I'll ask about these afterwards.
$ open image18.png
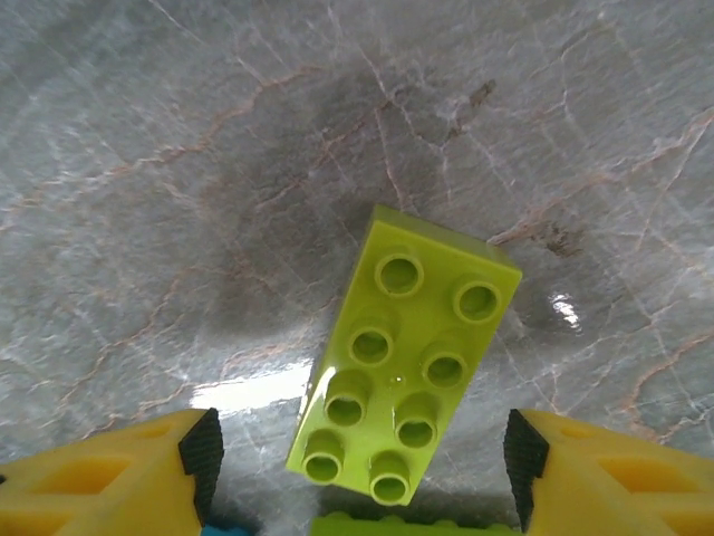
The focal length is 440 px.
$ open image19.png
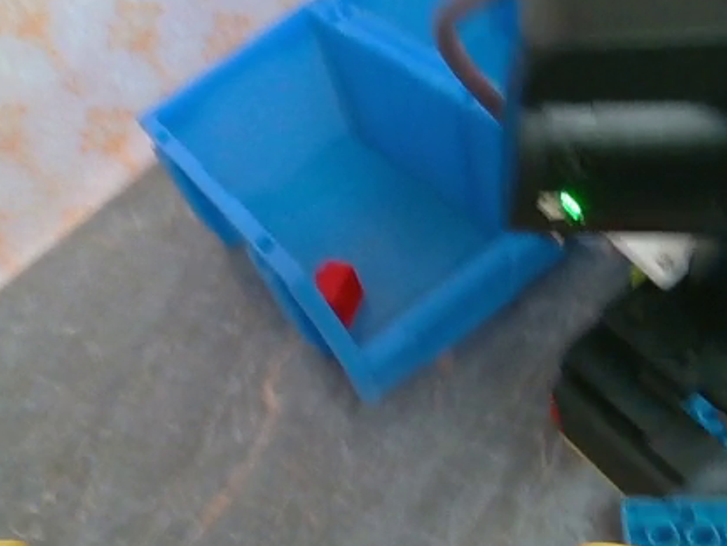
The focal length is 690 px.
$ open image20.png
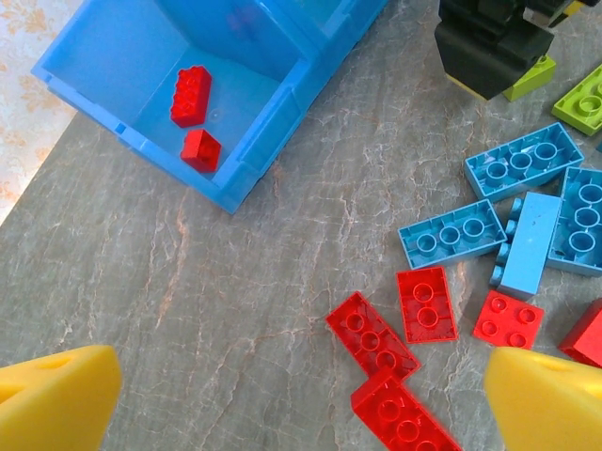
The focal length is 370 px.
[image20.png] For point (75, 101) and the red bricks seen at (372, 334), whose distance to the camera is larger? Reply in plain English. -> Measured from the camera, the farther of point (75, 101) and the red bricks seen at (372, 334) is point (75, 101).
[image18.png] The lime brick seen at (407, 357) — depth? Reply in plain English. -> The camera's distance to the lime brick seen at (407, 357) comes out to 0.091 m.
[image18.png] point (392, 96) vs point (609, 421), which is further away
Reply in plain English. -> For point (392, 96) versus point (609, 421), the deeper object is point (609, 421).
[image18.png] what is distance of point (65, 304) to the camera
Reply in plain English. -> The estimated depth of point (65, 304) from the camera is 0.112 m.
